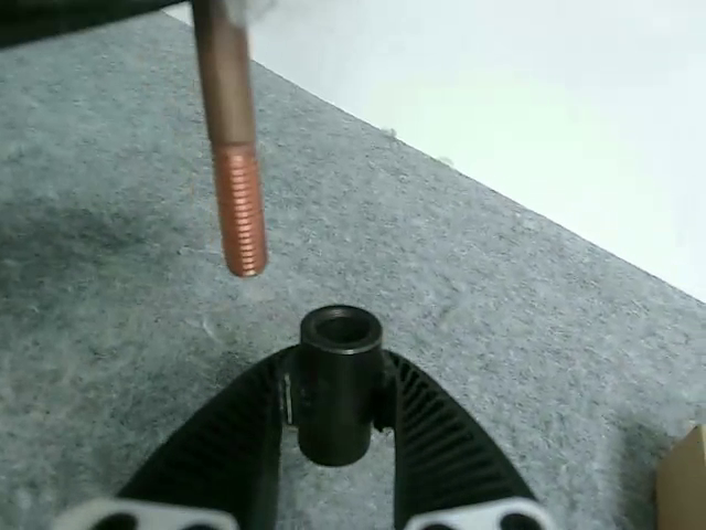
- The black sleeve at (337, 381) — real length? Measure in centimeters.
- It comes to about 3.9 cm.
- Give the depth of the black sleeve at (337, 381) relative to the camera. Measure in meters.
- Close to 0.110 m.
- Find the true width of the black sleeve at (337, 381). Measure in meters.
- About 0.026 m.
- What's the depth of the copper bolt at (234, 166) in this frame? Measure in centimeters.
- Maybe 9.8 cm.
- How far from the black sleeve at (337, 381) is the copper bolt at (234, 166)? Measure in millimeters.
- Around 51 mm, point to point.
